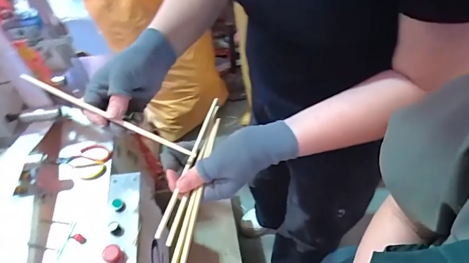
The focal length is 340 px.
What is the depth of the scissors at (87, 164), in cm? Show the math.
Opposite edges: (57, 164), (104, 146)
Actual size parallel to the image plane ≈ 13.2 cm
Size in pixels = √((104 − 57)² + (164 − 146)²) = 50 px
Depth = focal length × actual size / size in pixels = 340 × 13.2 / 50 = 89.8 cm
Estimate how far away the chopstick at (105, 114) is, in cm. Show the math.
Opposite edges: (20, 75), (193, 156)
Actual size parallel to the image plane ≈ 23.1 cm
Size in pixels = √((193 − 20)² + (156 − 75)²) = 191 px
Depth = focal length × actual size / size in pixels = 340 × 23.1 / 191 = 41.1 cm
